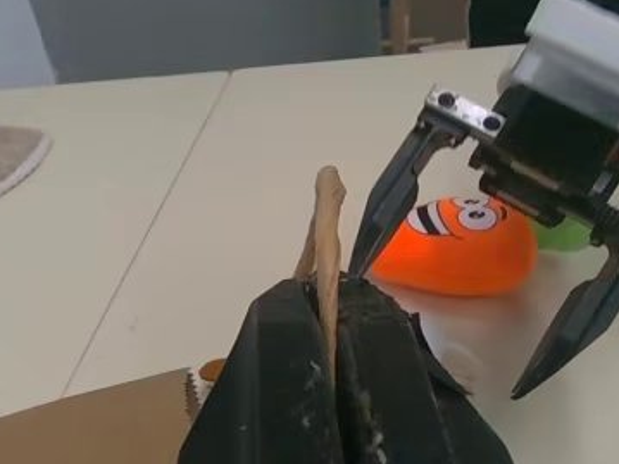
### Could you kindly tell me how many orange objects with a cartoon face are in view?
Just one

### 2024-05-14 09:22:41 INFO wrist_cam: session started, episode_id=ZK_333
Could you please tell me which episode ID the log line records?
The log line records the episode ID ZK_333.

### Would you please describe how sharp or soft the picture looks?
The picture looks somewhat soft, with little fine detail, though the main shapes are still clear.

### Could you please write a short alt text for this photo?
Black gripper fingers hold a twisted brown handle above a pale table, with a second gripper and a smiling orange object nearby.

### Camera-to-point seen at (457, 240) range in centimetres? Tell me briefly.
Close to 34.6 centimeters.

